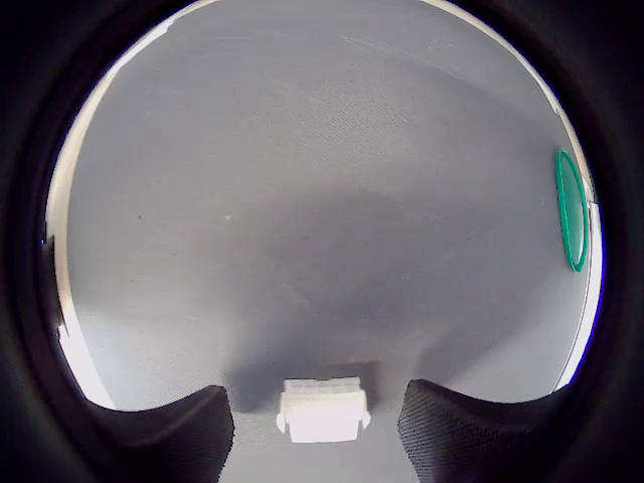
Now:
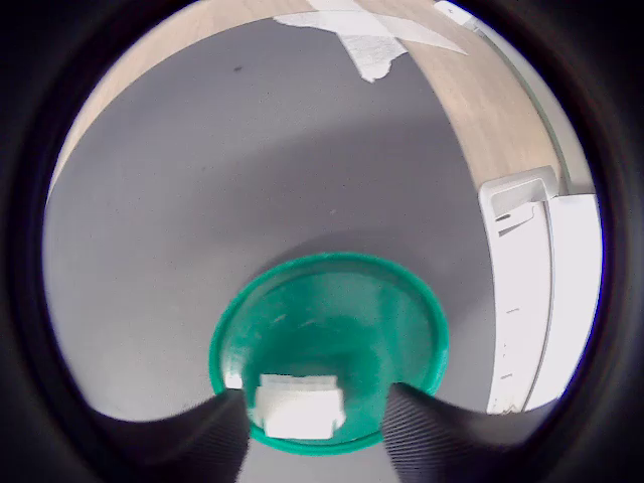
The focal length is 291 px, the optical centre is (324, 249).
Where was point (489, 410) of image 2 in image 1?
[583, 308]
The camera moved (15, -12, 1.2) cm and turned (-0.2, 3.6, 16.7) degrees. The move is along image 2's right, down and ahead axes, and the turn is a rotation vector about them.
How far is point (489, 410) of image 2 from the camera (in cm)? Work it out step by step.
Same point in image 1: (583, 308)
Lens distortion: too large to triangulate
Depth ≈ 10.9 cm
